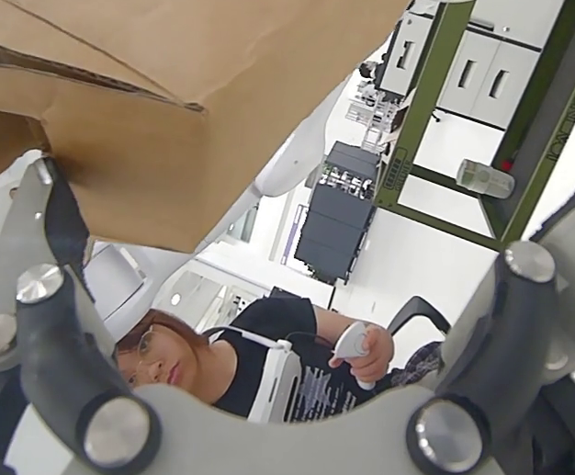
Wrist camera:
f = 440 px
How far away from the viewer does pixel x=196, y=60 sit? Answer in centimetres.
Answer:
Roughly 10 cm from the viewpoint.
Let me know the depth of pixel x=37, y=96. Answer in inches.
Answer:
Its depth is about 4 in.
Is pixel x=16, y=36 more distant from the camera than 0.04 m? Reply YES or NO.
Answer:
YES
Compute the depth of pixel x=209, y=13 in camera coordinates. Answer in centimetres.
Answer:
The depth is 11 cm.
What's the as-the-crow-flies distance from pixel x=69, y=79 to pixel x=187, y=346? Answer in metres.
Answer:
~0.83 m
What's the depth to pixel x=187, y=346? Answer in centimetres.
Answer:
Around 88 cm.
